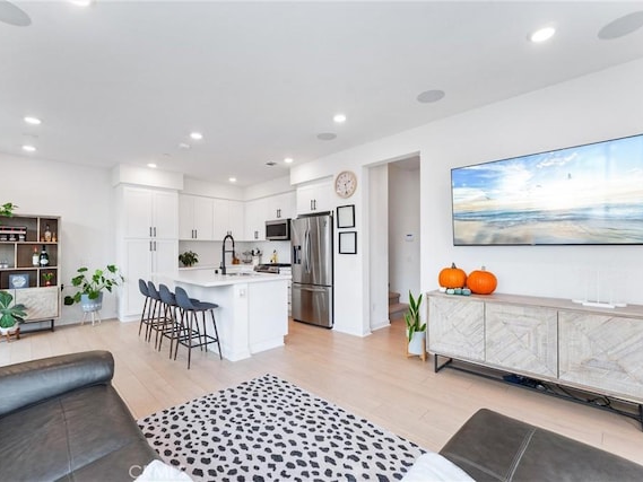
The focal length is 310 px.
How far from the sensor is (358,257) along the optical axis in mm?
4787

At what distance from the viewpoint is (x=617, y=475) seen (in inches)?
48.4

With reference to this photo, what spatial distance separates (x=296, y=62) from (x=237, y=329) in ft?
9.56

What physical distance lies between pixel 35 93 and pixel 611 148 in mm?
5156

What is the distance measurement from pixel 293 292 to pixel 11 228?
183 inches

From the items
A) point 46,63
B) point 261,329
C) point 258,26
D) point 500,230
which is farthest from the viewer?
point 261,329

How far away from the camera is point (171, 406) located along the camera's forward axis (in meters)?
2.61

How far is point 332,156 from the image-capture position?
5100 mm

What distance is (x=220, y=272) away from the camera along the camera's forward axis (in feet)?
15.8

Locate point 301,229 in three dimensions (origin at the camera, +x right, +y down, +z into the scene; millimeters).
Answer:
(-365, -198, 5508)

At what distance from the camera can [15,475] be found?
118 centimetres

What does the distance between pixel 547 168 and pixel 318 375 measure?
298 cm

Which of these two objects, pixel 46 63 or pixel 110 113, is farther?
pixel 110 113

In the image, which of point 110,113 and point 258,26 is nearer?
point 258,26

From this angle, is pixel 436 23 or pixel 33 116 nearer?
pixel 436 23

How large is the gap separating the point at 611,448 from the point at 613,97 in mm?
2737

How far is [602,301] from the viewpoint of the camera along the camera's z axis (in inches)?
105

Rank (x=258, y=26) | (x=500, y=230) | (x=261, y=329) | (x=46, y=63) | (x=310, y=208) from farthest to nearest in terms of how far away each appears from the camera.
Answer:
(x=310, y=208)
(x=261, y=329)
(x=500, y=230)
(x=46, y=63)
(x=258, y=26)

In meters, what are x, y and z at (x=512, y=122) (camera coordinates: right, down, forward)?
(1.95, -1.21, 3.21)

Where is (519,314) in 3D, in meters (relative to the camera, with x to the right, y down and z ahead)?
(1.73, 0.65, 2.75)

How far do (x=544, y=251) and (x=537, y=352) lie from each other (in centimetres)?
98

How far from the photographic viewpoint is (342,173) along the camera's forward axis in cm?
495

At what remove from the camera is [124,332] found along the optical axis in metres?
4.95
